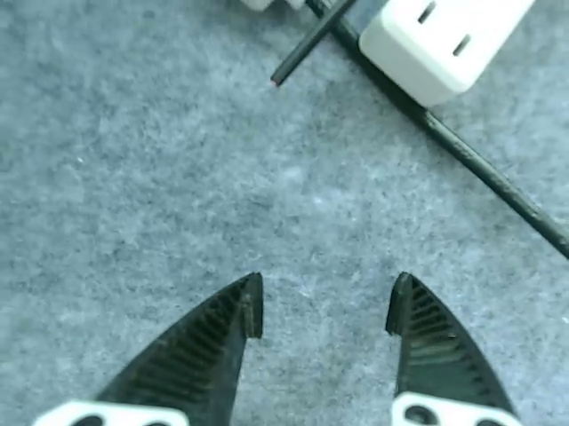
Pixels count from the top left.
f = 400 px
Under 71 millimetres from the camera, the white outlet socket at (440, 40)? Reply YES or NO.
NO.
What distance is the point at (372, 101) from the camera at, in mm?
~155 millimetres.
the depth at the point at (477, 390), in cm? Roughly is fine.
~8 centimetres.
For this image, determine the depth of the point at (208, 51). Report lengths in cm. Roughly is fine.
~15 centimetres.
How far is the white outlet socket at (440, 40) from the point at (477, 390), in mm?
~100 millimetres.
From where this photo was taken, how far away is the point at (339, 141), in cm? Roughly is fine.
~16 centimetres.
